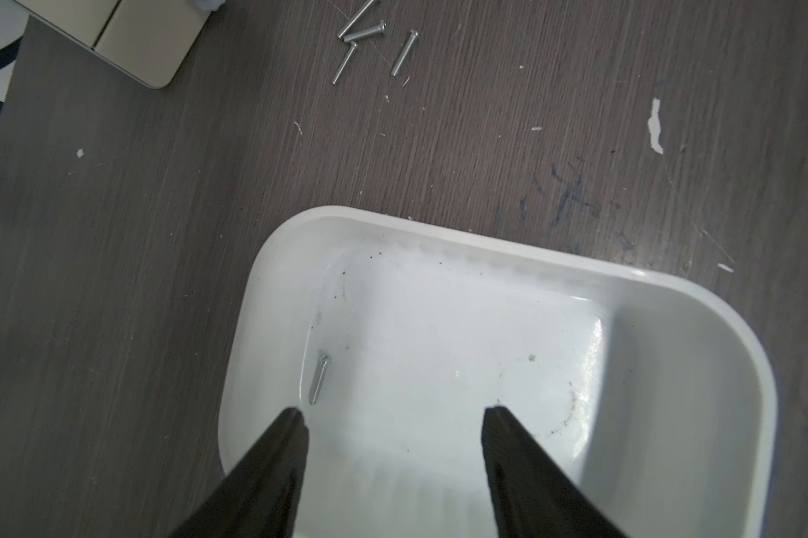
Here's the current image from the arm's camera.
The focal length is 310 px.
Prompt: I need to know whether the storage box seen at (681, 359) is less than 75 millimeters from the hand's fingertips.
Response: nope

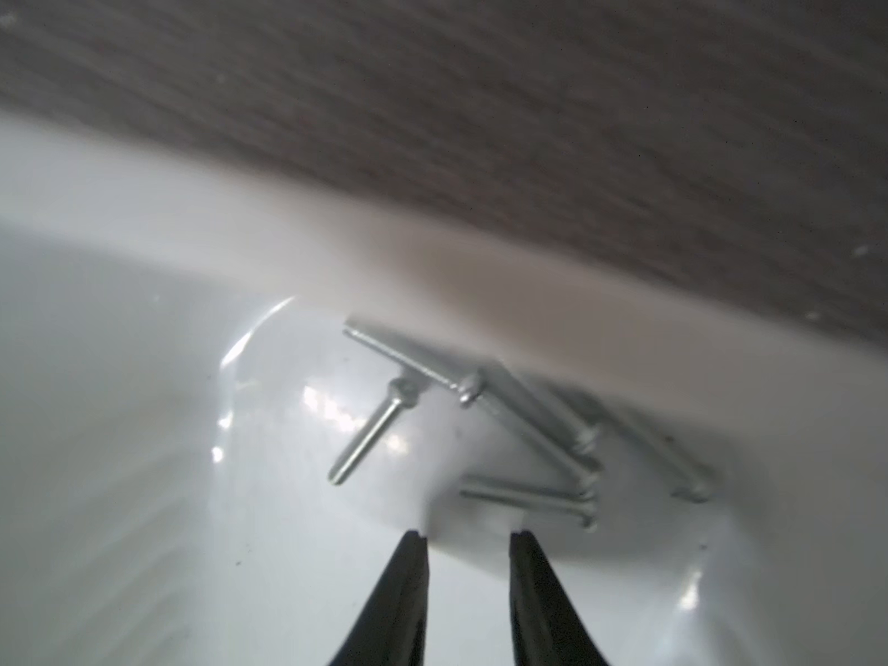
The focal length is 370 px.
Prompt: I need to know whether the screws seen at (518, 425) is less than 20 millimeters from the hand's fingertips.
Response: nope

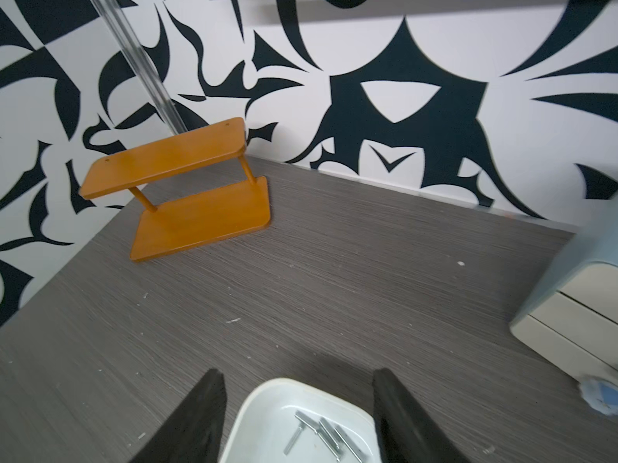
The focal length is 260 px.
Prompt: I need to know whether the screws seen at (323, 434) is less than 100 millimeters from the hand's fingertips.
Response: nope

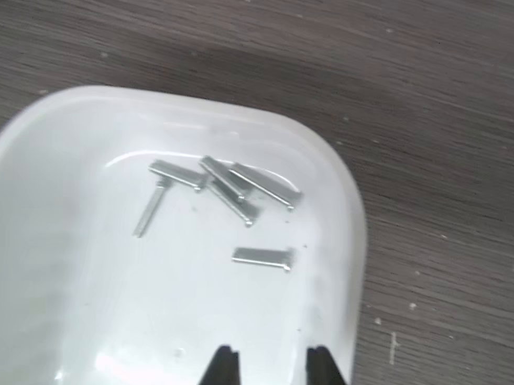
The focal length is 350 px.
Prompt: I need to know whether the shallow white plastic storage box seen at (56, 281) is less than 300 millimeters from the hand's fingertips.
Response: yep

